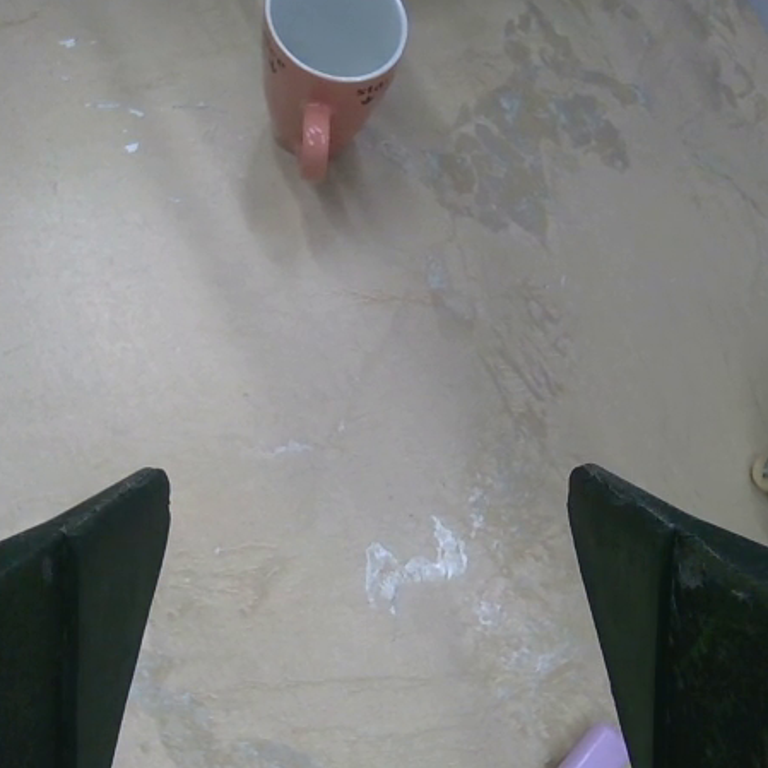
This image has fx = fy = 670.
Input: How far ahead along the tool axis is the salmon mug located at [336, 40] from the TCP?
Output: The salmon mug located at [336, 40]: 28.3 cm.
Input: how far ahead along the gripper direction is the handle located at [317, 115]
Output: 22.6 cm from the fingertips.
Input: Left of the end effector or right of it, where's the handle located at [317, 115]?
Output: Left, no doubt.
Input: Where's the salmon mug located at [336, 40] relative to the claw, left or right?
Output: Looks like left.
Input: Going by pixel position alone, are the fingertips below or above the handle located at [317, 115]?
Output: The fingertips appear below the handle located at [317, 115] in the frame.
